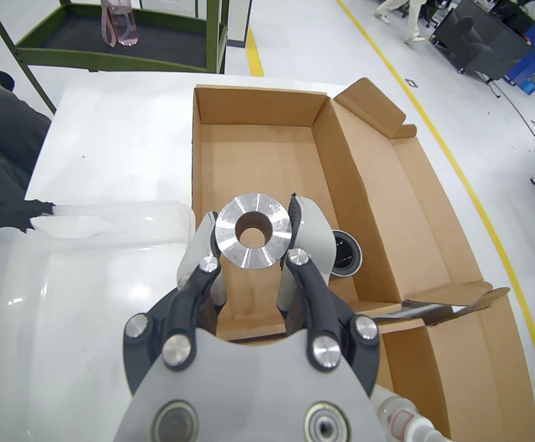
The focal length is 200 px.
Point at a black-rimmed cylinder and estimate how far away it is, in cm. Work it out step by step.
Position in the image: (345, 253)
Opposite edges: (346, 277), (348, 234)
Apparent span = sqrt((348 - 346)^2 + (277 - 234)^2) = 43 px
Real span: about 4.7 cm
Distance from the camera = focal length * real span / apparent span = 200 * 4.7 / 43 = 21.9 cm
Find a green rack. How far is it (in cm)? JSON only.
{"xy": [123, 60], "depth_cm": 59.0}
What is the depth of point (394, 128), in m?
0.401
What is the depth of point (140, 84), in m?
0.362
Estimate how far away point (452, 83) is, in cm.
209.2
